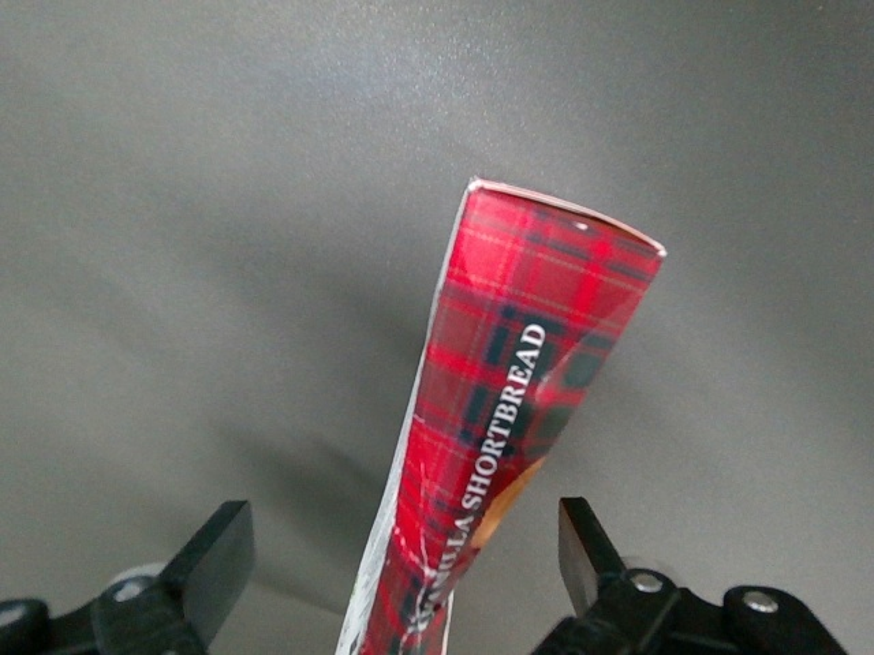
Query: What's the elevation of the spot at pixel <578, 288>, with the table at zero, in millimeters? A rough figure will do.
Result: 108 mm
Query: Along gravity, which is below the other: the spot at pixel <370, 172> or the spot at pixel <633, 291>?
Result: The spot at pixel <370, 172>
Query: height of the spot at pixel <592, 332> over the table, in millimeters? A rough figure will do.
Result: 107 mm
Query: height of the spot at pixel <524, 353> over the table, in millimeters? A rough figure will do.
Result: 109 mm
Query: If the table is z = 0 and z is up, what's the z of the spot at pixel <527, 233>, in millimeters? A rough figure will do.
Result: 107 mm
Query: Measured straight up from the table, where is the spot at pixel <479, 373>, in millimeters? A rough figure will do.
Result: 108 mm
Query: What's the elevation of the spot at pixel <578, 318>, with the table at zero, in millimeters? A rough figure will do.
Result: 108 mm
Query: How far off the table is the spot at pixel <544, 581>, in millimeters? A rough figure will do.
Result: 0 mm
